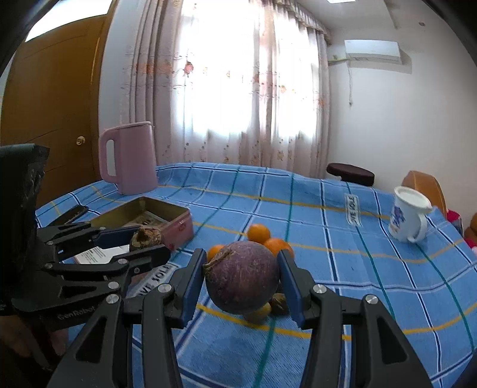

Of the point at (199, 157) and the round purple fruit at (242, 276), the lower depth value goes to the round purple fruit at (242, 276).
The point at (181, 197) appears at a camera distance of 0.466 meters.
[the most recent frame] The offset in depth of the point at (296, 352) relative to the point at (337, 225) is -0.219 meters.
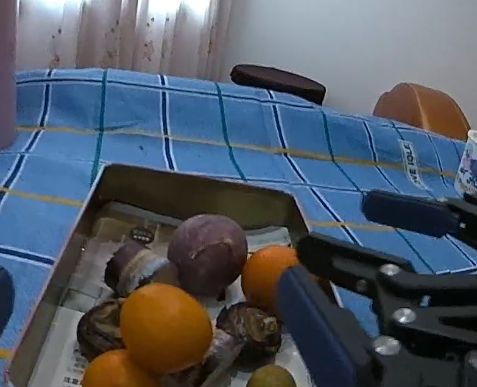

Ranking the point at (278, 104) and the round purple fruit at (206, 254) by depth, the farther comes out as the point at (278, 104).
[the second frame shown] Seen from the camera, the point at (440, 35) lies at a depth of 2.179 meters.
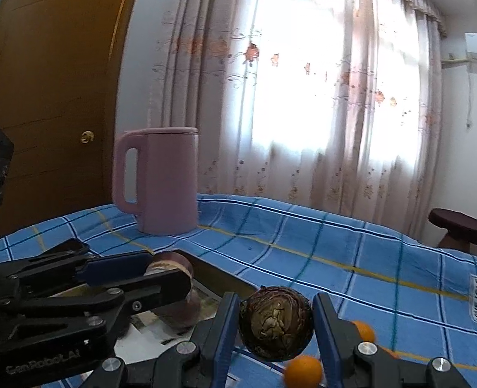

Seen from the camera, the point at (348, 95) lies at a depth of 1.300 meters.
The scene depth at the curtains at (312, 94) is 1.290 meters.
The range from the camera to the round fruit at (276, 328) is 0.098 meters.
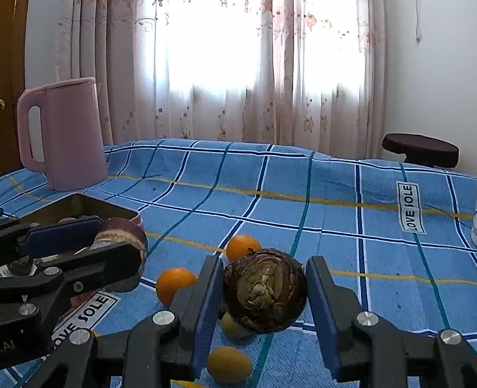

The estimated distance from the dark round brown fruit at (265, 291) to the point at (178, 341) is 0.045 meters.
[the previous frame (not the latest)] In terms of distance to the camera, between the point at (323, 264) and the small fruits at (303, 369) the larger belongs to the point at (323, 264).
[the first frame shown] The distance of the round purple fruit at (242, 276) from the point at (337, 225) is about 0.322 meters.
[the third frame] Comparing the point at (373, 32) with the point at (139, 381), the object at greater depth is the point at (373, 32).
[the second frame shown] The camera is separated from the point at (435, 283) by 0.120 meters.
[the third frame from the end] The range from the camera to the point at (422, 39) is 2.229 meters.
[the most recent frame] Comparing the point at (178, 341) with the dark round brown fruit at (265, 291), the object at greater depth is the dark round brown fruit at (265, 291).
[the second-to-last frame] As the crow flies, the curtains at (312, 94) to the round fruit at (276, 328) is 1.396 meters.
